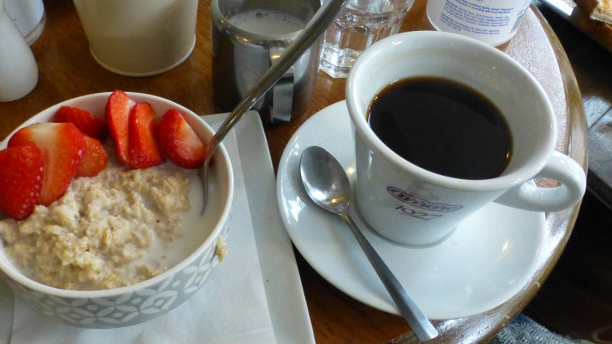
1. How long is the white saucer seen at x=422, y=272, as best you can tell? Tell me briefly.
14.8 cm end to end.
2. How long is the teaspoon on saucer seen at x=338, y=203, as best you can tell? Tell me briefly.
13.3 cm end to end.
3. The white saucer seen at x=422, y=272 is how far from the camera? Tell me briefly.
Roughly 36.3 cm from the viewpoint.
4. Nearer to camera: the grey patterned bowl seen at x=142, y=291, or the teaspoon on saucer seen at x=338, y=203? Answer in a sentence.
It's the grey patterned bowl.
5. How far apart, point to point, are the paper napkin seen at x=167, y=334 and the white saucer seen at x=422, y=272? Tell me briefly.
Best guess: 14.3 cm.
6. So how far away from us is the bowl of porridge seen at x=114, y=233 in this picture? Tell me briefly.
33.5 cm or so.
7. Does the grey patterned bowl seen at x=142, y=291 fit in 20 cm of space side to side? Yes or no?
yes
